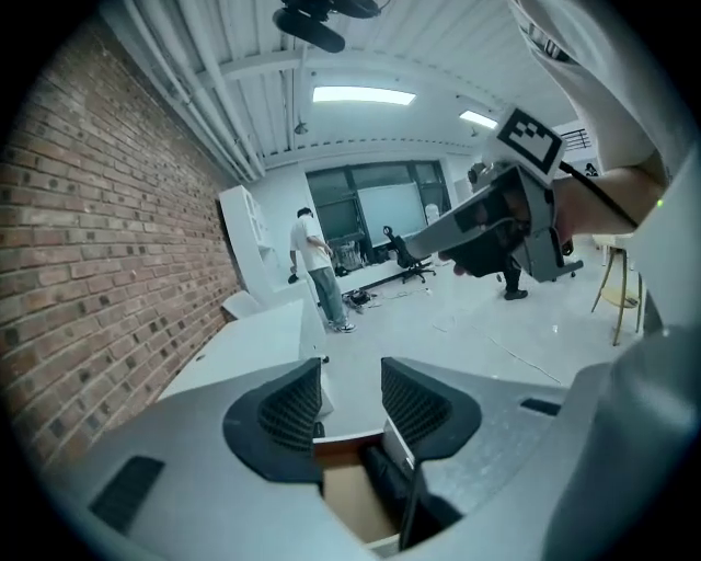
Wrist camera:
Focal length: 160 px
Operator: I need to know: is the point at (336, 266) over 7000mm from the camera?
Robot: no
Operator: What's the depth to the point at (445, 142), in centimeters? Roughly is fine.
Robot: approx. 313cm
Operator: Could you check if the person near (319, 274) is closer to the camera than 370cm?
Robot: yes
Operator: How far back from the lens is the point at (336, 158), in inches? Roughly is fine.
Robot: approx. 106in
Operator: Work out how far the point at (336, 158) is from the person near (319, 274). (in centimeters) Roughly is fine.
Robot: approx. 238cm
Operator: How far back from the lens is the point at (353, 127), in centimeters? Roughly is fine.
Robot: approx. 219cm
